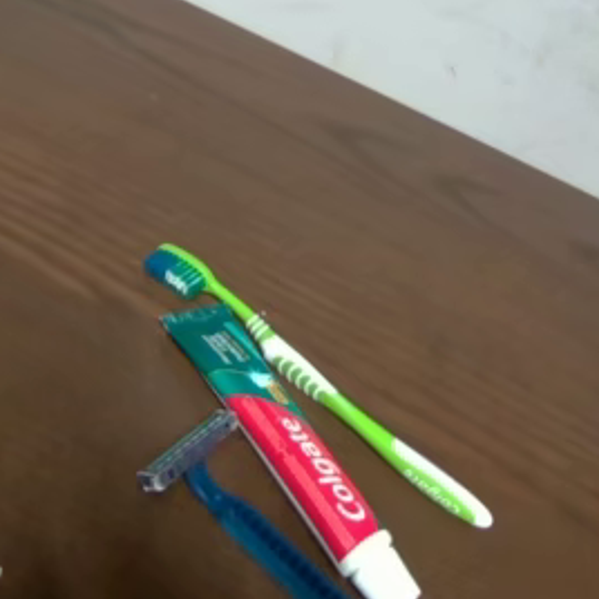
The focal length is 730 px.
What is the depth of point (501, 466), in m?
0.327
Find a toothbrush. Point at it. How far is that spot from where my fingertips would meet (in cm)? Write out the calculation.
Where the fingertips would meet: at (278, 496), depth ≈ 9.5 cm
Toothbrush: at (173, 267), depth ≈ 33.2 cm
Forward = object depth − fingertip depth = 33.2 − 9.5 = 23.7 cm
Right of the fingertips ≈ -5.0 cm
Down from the fingertips ≈ -2.1 cm
Straight-line distance = √(forward² + right² + down²) = √(23.7² + (-5.0)² + (-2.1)²) = 24.3 cm
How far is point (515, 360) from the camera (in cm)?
39.2
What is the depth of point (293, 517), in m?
0.265
